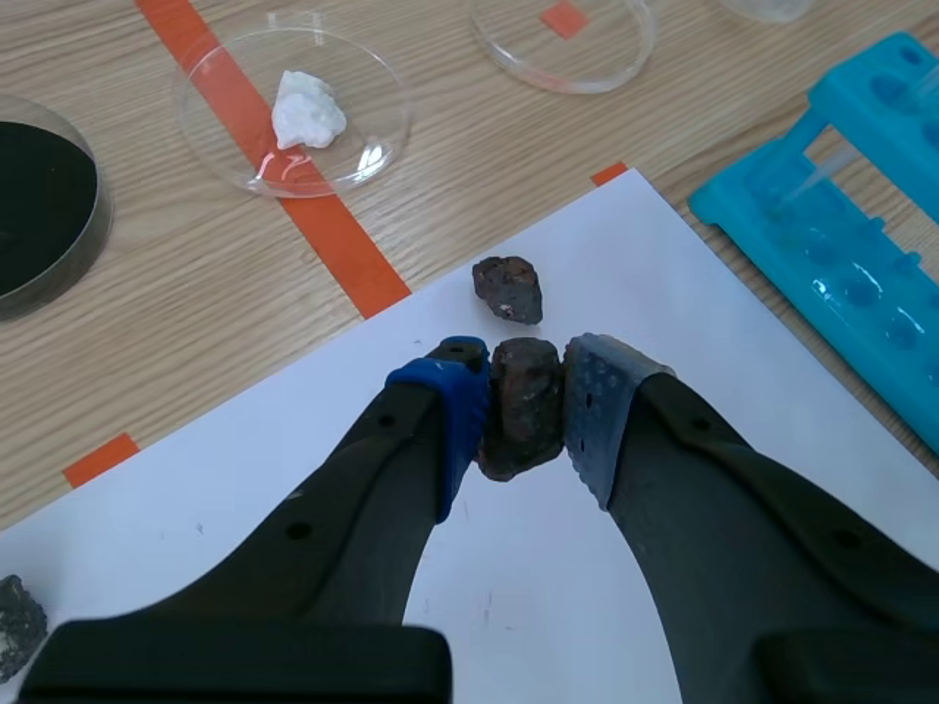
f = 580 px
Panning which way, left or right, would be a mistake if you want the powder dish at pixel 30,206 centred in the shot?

Right

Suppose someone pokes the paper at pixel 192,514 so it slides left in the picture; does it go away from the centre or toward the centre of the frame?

Away from the centre

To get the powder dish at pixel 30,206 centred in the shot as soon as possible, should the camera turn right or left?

Left

